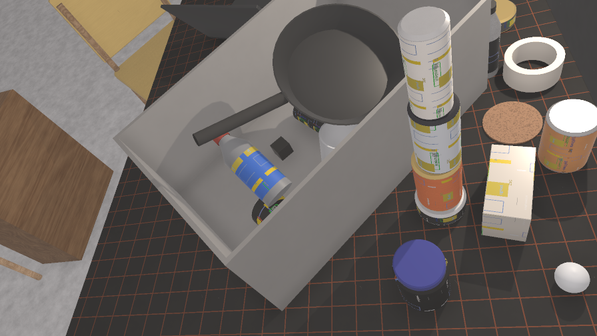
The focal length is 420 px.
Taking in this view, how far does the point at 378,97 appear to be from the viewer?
2.493ft

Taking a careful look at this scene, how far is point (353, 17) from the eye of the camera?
0.776 meters

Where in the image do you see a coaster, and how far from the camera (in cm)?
[512,123], 78.5 cm

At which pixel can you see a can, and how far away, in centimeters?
(437, 140), 54.8 centimeters

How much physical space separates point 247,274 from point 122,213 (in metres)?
0.522

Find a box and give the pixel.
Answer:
[509,192]

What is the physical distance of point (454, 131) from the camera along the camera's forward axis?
543mm

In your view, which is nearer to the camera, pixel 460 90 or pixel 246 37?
pixel 460 90

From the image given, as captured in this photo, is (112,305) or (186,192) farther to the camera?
(186,192)

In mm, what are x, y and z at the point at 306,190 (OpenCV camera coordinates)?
(12, 32, 602)

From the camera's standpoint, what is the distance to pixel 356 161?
2.144 ft

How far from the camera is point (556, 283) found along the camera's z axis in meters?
0.601

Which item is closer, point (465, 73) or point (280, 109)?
point (465, 73)

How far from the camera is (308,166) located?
88.6 centimetres

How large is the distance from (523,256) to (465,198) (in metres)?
0.123

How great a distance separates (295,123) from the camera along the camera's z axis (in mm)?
969

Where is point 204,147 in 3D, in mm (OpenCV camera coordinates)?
(-214, -46, 950)

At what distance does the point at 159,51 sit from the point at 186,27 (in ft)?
2.041

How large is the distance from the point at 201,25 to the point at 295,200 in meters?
0.794

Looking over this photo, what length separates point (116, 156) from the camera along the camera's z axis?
2.340 metres
